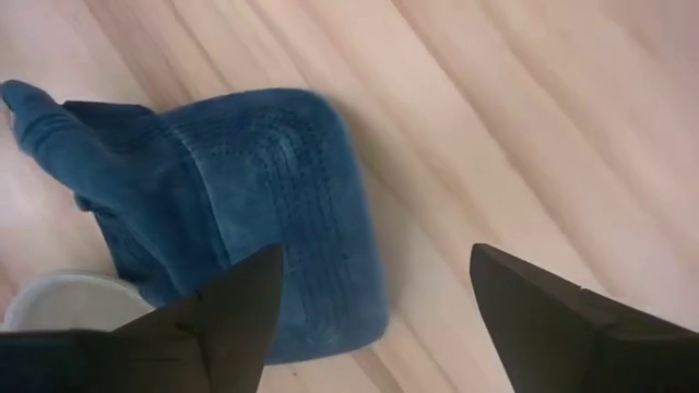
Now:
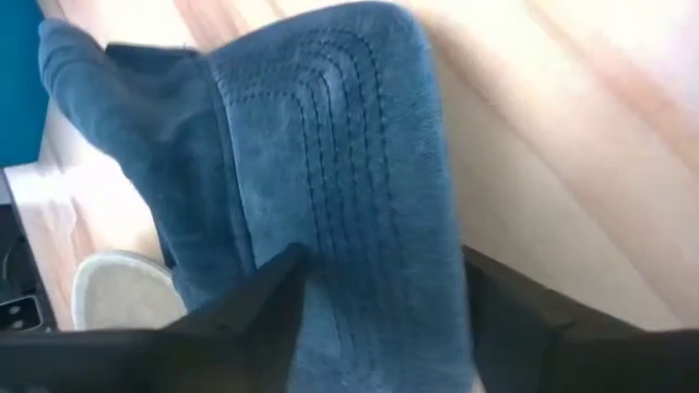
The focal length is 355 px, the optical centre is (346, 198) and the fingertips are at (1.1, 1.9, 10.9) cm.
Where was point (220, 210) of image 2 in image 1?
[201, 237]
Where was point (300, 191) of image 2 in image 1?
[271, 220]
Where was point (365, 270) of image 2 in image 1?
[321, 263]
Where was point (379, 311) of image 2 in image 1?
[332, 287]
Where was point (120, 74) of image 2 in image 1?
[98, 136]
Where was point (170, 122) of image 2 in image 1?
[152, 176]
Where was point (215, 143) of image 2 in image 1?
[191, 188]
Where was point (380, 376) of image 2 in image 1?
[333, 328]
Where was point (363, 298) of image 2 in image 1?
[320, 281]
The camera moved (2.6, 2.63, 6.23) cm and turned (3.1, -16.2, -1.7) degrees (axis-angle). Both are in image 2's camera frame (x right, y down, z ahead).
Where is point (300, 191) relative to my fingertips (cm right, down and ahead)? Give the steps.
In image 1: (271, 220)
Lens distortion: small
Without the rotation = (271, 220) rotated by (-3.1, 16.2, 1.7) degrees = (372, 238)
Parallax in x = 372 − 300 = 72 px
Pixels from centre = 372 − 346 = 26 px
Depth = (focal length × move right − pixels from centre × move ahead) / parallax = (355 × 2.6 − 26 × 6.23) / 72 = (923 − 161.98) / 72 = 761.02 / 72 = 10.6 cm
Right of the camera = (x − centre x) × depth / focal length = (300 − 346) × 10.6 / 355 = -1.4 cm
Down from the camera = (y − centre y) × depth / focal length = (191 − 198) × 10.6 / 355 = -0.2 cm
Offset = (right, down, depth) − fingertips = (-1.4, -0.2, 10.6) − (1.1, 1.9, 10.9) = (-2.5, -2.1, -0.3) cm
Would the fingertips close on that exact spot? no
